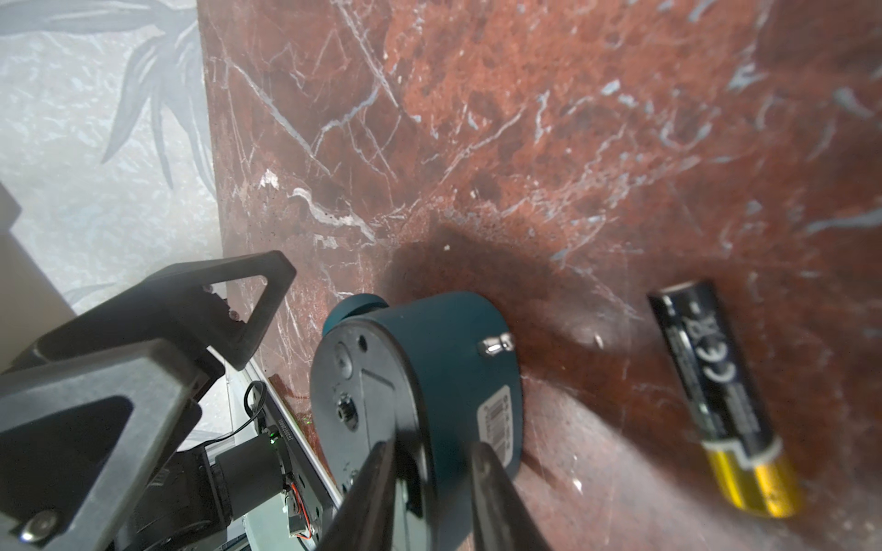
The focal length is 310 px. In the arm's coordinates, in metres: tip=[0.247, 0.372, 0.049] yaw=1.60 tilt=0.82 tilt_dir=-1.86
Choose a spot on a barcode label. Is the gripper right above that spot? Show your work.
Barcode label: at (496, 419)
Where the gripper would land: (432, 454)
Offset right in the image: about 0.007 m
Offset up in the image: about 0.004 m
Image right, in the arm's axes = (cos(yaw), sin(yaw)) = (cos(1.60), sin(1.60)) = (-0.029, 1.000)
Image up, in the arm's axes = (-sin(yaw), cos(yaw)) = (-1.000, -0.029)
Move = offset right * image right + offset up * image up = 0.007 * (-0.029, 1.000) + 0.004 * (-1.000, -0.029) = (-0.004, 0.007) m
Goal = tip + move = (0.247, 0.372) + (-0.004, 0.007) = (0.243, 0.379) m
Length of the move = sqrt((-0.004)^2 + 0.007^2) = 0.008 m
Lined up (within 0.02 m)? 0.008 < 0.02, so yes
